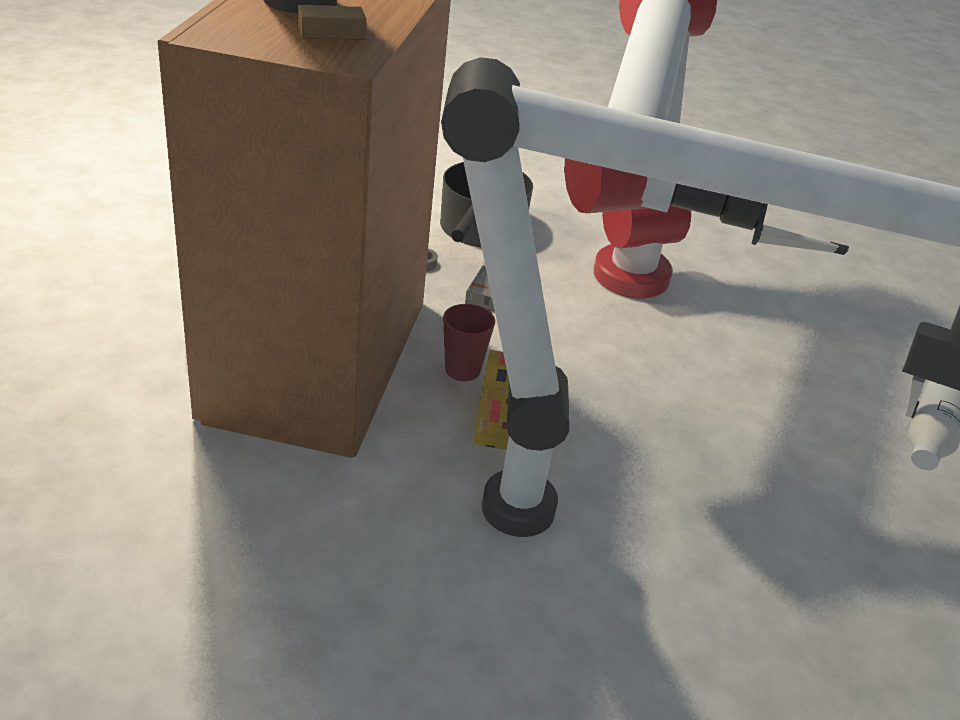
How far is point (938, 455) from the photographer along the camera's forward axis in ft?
3.666

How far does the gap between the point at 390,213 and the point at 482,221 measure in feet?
0.849

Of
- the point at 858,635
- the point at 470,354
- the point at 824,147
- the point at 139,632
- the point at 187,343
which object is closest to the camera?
the point at 139,632

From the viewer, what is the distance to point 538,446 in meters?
1.171

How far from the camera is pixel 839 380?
5.288ft

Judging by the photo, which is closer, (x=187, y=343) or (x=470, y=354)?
(x=187, y=343)

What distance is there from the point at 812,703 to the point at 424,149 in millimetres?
867

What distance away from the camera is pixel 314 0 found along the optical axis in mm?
1143

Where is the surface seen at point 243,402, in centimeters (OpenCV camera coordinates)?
(-31.9, 5.7, 132.0)

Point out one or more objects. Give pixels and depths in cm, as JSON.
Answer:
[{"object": "box", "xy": [332, 22], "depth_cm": 108.3}, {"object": "cup", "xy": [463, 345], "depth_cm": 144.8}]

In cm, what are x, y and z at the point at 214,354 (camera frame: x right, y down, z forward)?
(-34.7, -0.7, 127.9)

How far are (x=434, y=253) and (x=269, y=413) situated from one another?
540 mm

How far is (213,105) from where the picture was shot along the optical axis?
3.493ft

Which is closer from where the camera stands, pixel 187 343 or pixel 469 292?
pixel 187 343

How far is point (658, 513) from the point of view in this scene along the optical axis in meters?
1.323

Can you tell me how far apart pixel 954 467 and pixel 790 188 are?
738 millimetres

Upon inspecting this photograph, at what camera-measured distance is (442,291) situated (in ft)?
5.542

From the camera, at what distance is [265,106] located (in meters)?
1.053
